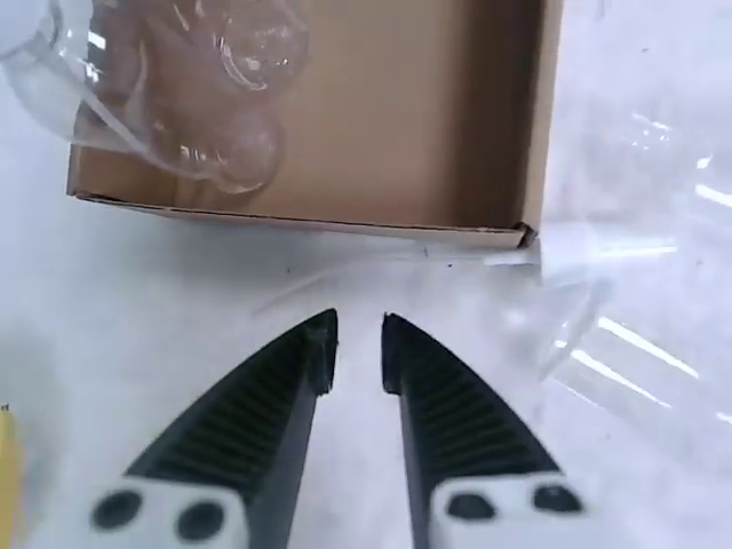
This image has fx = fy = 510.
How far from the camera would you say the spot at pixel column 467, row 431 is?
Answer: 9.5 cm
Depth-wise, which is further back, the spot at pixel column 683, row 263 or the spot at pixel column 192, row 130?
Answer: The spot at pixel column 192, row 130
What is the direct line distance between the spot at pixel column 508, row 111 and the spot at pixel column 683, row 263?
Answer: 8.4 cm
